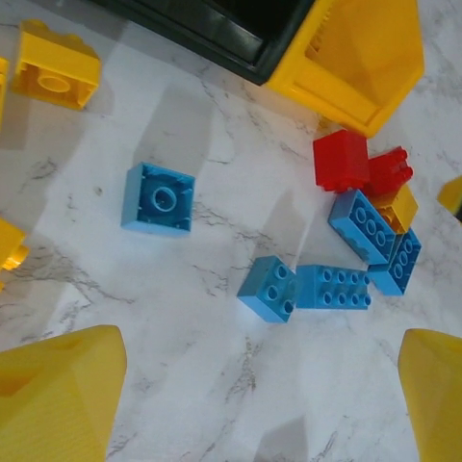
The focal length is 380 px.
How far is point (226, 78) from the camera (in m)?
0.264
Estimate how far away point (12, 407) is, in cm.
5.8
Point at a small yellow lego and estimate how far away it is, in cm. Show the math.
Location: (58, 66)
Edge pixels: (46, 101), (65, 35)
Span in pixels = √((65 − 46)² + (101 − 35)²) = 69 px
True span ≈ 3.2 cm
Distance from the camera = focal length × true span / span in pixels = 380 × 3.2 / 69 = 17.6 cm
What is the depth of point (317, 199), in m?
0.308
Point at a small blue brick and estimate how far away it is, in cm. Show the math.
Location: (267, 291)
Edge pixels: (258, 315), (284, 264)
Span in pixels = √((284 − 258)² + (315 − 264)²) = 57 px
True span ≈ 3.7 cm
Distance from the camera = focal length × true span / span in pixels = 380 × 3.7 / 57 = 24.7 cm
